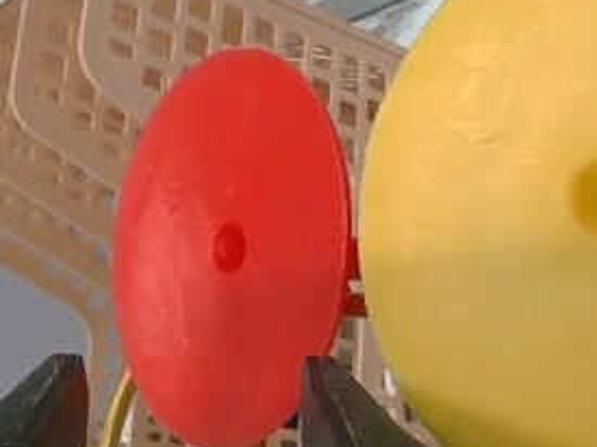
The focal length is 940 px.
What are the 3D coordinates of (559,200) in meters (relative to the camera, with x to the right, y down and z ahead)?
(0.033, -0.003, 0.121)

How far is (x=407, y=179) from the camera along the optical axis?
13.8 centimetres

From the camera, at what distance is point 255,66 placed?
171 mm

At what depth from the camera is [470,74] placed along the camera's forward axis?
132 mm

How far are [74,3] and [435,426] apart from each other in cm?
44.0

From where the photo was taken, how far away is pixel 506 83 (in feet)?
0.421

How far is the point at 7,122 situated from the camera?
567 millimetres

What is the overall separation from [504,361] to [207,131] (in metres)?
0.082

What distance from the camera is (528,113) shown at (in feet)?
0.411

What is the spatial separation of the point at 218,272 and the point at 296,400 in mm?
33

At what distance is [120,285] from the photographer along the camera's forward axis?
0.199m

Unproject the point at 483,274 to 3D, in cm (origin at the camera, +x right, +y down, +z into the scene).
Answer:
(2.4, 0.7, 12.7)

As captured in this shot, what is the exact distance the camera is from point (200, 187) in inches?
7.23

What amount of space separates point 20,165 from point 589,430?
0.504 metres

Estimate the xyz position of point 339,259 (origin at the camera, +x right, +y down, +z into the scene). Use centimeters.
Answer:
(0.6, 0.6, 15.2)

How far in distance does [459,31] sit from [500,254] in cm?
3.2

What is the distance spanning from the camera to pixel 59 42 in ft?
1.675

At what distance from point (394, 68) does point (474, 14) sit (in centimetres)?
43.2
